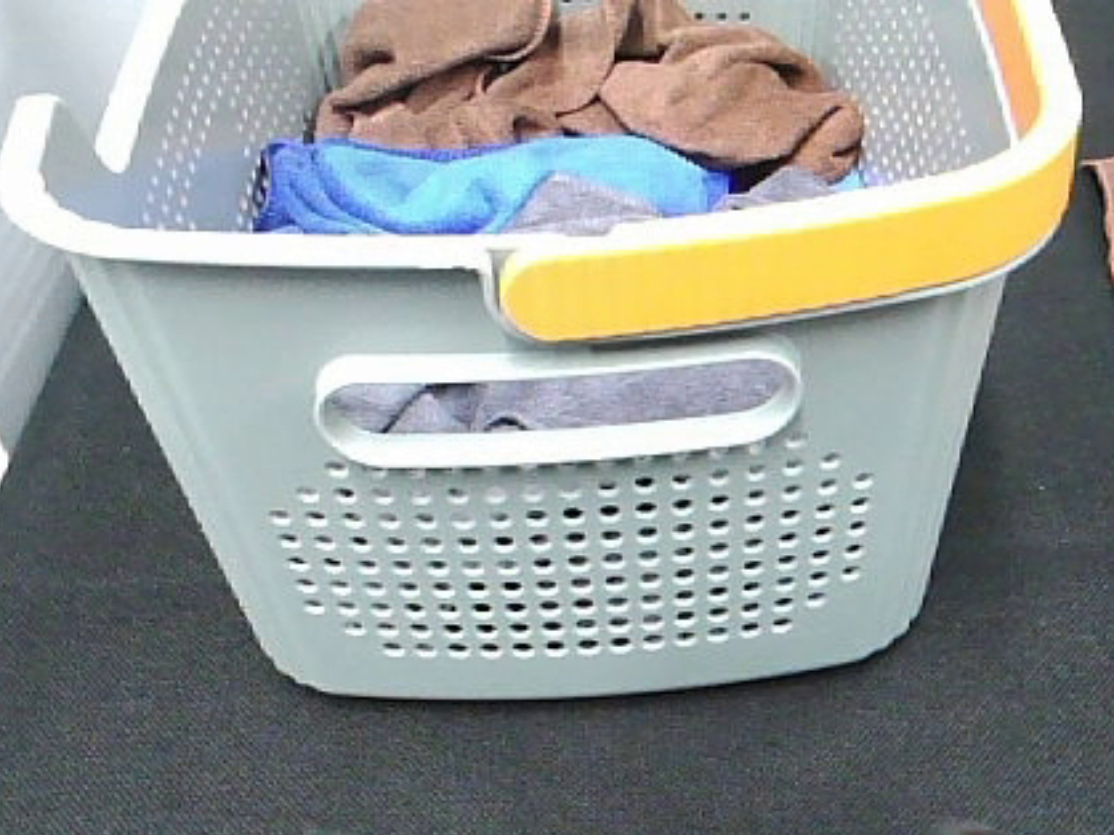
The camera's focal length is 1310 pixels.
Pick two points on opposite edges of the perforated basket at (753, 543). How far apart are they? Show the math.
Actual span: about 22.3 cm
Edge pixels: (115, 348), (985, 348)
Span in the image = 985 - 115 = 870 px
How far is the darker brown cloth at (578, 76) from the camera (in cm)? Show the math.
Actual span: about 22.3 cm
Edge pixels: (341, 58), (848, 98)
Span in the image = sqrt((848 - 341)^2 + (98 - 58)^2) = 509 px
Depth = focal length * actual span / span in the image = 1310 * 22.3 / 509 = 57.4 cm
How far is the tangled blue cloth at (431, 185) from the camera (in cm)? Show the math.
Actual span: about 18.4 cm
Edge pixels: (269, 187), (729, 182)
Span in the image = sqrt((729 - 269)^2 + (187 - 182)^2) = 460 px
Depth = focal length * actual span / span in the image = 1310 * 18.4 / 460 = 52.4 cm
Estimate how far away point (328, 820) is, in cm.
41.3
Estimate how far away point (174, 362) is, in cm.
32.9
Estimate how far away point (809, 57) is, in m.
0.594
